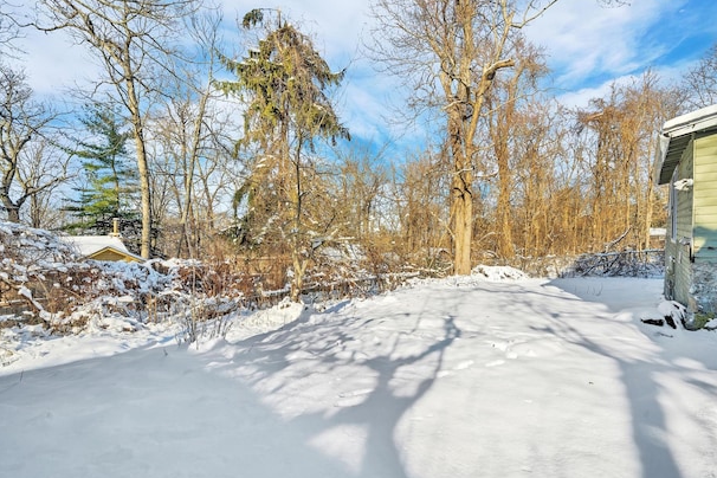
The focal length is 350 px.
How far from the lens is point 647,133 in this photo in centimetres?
1777

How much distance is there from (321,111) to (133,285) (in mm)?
4851

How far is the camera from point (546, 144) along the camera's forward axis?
17.1 metres

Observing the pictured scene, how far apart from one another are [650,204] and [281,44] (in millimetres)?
18120

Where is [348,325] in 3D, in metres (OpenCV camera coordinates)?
(-0.15, 1.35, 5.46)

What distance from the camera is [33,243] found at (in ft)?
17.7

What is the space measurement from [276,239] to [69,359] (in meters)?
5.12

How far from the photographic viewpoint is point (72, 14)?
178 inches

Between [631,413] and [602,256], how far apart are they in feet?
47.2

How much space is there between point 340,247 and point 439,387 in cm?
654

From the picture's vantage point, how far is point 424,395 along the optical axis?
2876 mm

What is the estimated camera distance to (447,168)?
14.2 meters

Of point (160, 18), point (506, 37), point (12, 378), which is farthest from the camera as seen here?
point (506, 37)

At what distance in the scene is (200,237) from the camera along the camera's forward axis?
16262 millimetres

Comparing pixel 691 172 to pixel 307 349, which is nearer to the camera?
pixel 307 349

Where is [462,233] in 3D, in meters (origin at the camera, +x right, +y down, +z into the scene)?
(3.59, -0.17, 12.23)

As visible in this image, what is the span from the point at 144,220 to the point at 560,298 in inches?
475

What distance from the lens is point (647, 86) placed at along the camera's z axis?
57.9 feet

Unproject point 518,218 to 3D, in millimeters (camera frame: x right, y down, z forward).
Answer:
(7914, -1007, 17460)

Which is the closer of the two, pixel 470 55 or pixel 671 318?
pixel 671 318

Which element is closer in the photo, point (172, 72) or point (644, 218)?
point (172, 72)

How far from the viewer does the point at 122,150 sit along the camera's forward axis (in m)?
20.3

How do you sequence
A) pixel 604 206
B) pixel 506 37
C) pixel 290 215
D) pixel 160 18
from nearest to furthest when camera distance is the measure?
pixel 160 18
pixel 290 215
pixel 506 37
pixel 604 206
